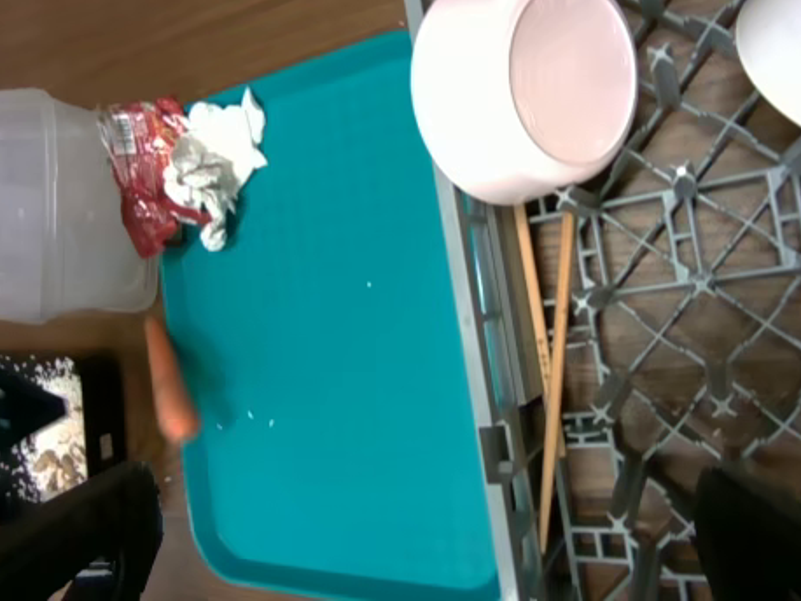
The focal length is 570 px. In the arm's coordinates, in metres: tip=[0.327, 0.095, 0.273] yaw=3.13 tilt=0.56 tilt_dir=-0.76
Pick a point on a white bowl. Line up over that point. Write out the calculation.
White bowl: at (523, 51)
Going straight down, the gripper lands at: (618, 319)
Error right in the image ≈ -0.027 m
Error up in the image ≈ 0.126 m
Image right, in the arm's axes = (cos(yaw), sin(yaw)) = (cos(3.13), sin(3.13)) = (-1.000, 0.012)
Image up, in the arm's axes = (-sin(yaw), cos(yaw)) = (-0.012, -1.000)
Move = error right × image right + error up × image up = -0.027 × (-1.000, 0.012) + 0.126 × (-0.012, -1.000) = (0.025, -0.126) m
Goal = tip + move = (0.327, 0.095) + (0.025, -0.126) = (0.352, -0.031) m
Distance to move = √(0.025² + (-0.126)²) = 0.128 m
Lined up already (within 0.02 m)? 0.128 ≥ 0.02, so no
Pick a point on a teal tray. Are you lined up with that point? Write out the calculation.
Teal tray: at (336, 493)
Going straight down, the gripper lands at: (618, 319)
Error right in the image ≈ -0.208 m
Error up in the image ≈ -0.149 m
Image right, in the arm's axes = (cos(yaw), sin(yaw)) = (cos(3.13), sin(3.13)) = (-1.000, 0.012)
Image up, in the arm's axes = (-sin(yaw), cos(yaw)) = (-0.012, -1.000)
Move = error right × image right + error up × image up = -0.208 × (-1.000, 0.012) + (-0.149) × (-0.012, -1.000) = (0.210, 0.147) m
Goal = tip + move = (0.327, 0.095) + (0.210, 0.147) = (0.537, 0.242) m
Distance to move = √(0.210² + 0.147²) = 0.256 m
Lined up (within 0.02 m)? 0.256 ≥ 0.02, so no
